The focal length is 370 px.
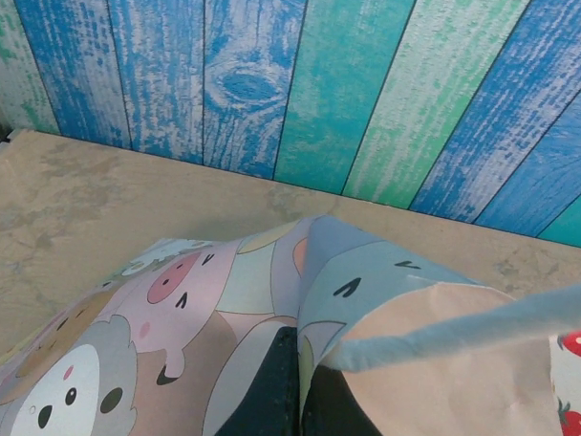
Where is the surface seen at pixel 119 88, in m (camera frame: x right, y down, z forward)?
(-0.197, -0.150, 0.432)

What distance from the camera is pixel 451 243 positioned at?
0.465m

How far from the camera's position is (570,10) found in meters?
0.316

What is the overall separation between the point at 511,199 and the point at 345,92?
0.263 m

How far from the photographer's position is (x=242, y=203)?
44.9 centimetres

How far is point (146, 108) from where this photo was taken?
0.448 meters

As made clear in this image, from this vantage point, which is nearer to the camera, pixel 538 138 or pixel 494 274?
pixel 538 138

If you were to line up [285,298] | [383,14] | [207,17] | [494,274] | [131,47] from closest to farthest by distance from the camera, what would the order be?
[285,298]
[383,14]
[207,17]
[131,47]
[494,274]

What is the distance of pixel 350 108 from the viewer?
414 mm

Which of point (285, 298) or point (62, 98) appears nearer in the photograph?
point (285, 298)

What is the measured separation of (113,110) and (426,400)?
0.465 m

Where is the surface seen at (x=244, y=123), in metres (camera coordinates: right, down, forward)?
(-0.055, -0.113, 0.447)

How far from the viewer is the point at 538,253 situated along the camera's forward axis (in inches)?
18.77

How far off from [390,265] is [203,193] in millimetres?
371

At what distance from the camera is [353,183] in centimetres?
49.1

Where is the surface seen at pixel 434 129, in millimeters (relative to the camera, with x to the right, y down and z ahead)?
(163, -100, 419)

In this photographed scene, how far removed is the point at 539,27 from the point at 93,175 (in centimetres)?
48.5

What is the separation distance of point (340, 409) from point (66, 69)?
0.491m

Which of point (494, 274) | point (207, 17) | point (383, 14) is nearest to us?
point (383, 14)

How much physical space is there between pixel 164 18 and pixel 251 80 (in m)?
0.103

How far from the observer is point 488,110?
393 mm

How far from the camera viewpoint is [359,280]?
0.102m

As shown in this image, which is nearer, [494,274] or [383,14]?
[383,14]
